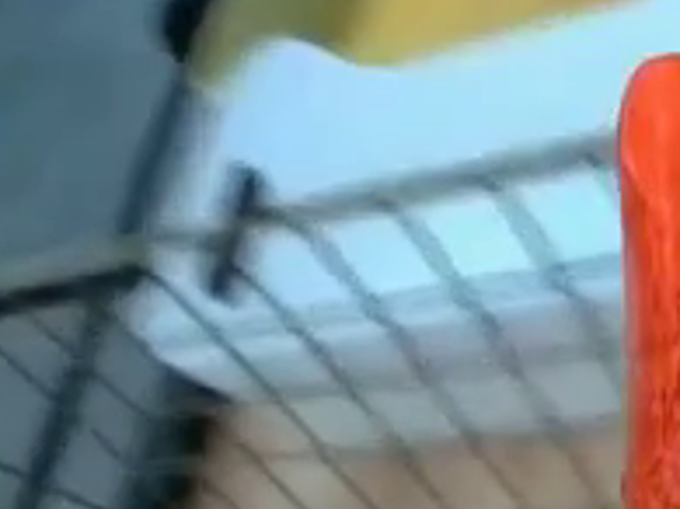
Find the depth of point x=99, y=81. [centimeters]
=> Approximately 280.2 cm.
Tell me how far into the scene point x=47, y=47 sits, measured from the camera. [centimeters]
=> Approximately 308.7 cm.
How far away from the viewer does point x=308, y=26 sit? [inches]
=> Approximately 21.4 in.
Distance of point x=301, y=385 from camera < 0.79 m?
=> Yes.
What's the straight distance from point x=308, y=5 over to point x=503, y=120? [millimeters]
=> Approximately 179 mm.
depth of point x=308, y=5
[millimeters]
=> Approximately 546 mm.
